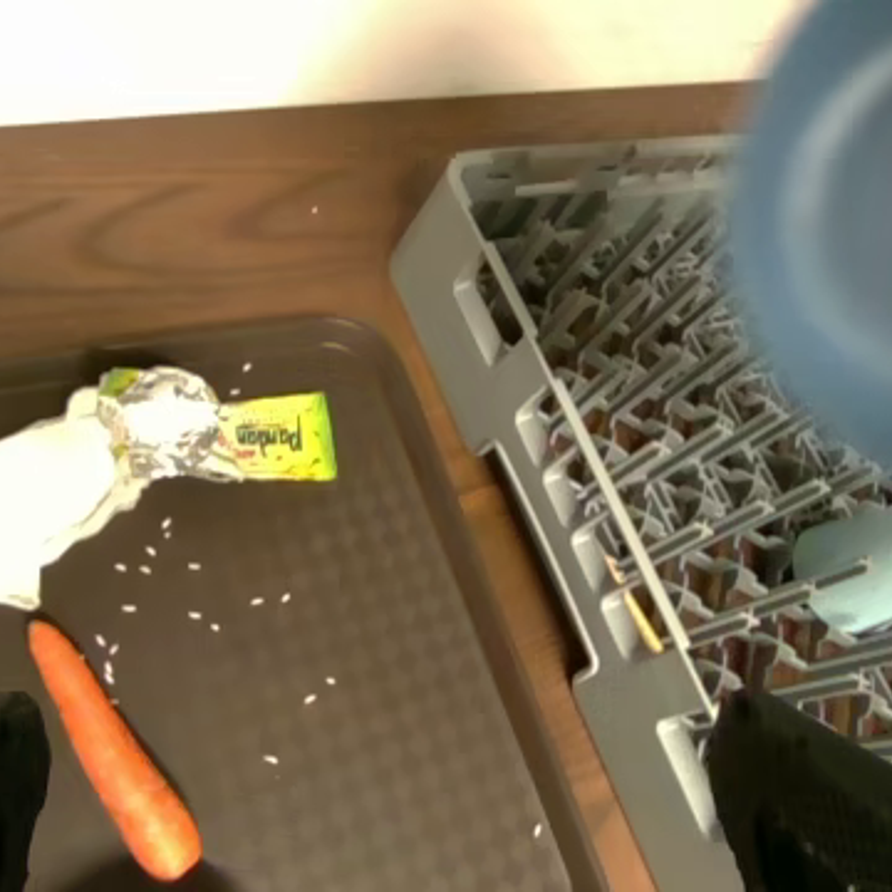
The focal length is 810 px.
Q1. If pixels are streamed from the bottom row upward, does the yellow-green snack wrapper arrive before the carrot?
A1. no

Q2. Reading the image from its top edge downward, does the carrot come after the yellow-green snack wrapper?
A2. yes

